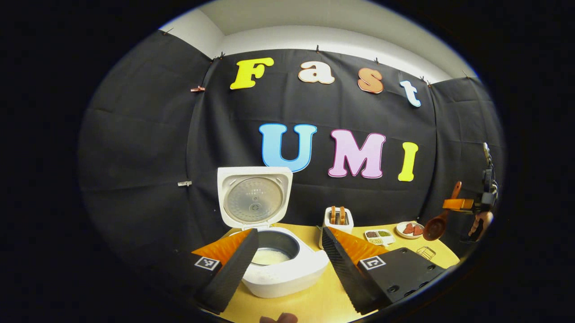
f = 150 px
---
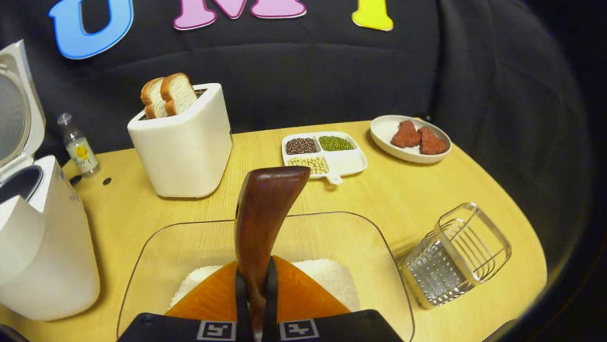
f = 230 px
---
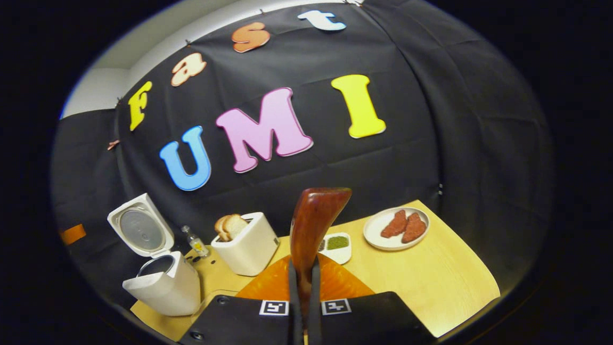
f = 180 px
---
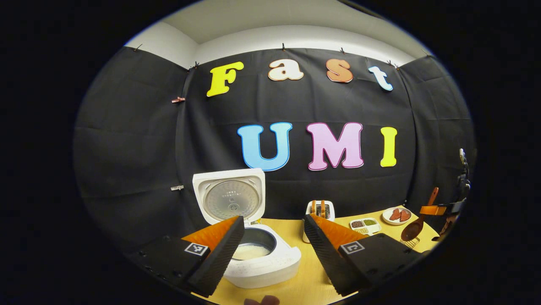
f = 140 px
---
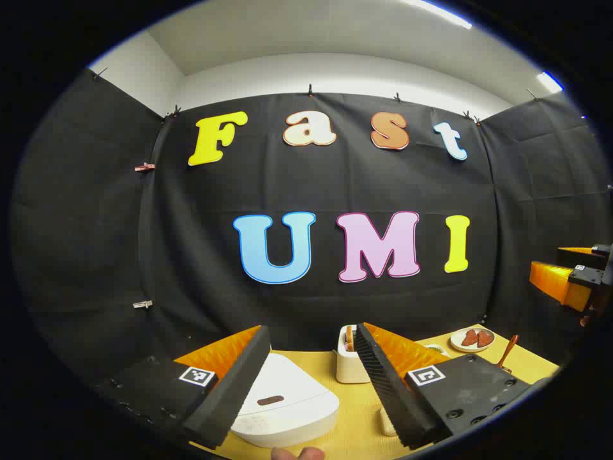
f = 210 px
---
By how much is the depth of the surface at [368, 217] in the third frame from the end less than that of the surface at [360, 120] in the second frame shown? 6.7 inches.
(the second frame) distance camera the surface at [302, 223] Approximately 12.3 inches.
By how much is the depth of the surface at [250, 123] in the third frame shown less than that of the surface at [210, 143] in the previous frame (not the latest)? 7.7 inches.
